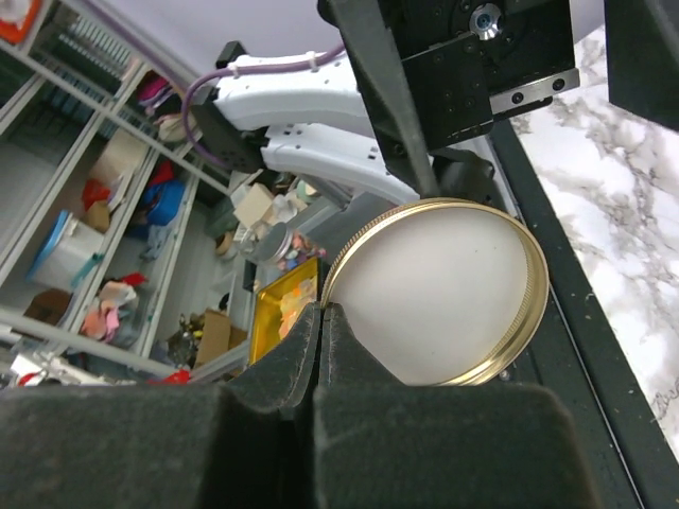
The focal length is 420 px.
please estimate depth for pixel <119, 110>
237.6 centimeters
How much distance separates the camera from pixel <219, 183>?
274.5 centimeters
Which of pixel <210, 177> or pixel <463, 341> is the shorter distance from the camera?
Pixel <463, 341>
What's the distance from my viewpoint to pixel <306, 407>?
6.2 centimeters
Check whether the distance from the camera to pixel <590, 106> exceeds 23 centimeters. Write 1 for yes and 0 for no.
1
How far are pixel <590, 106> and pixel <306, 407> from each other?
61.9 centimeters
Find the distance between pixel <434, 120> and the camera.
22.0 centimeters
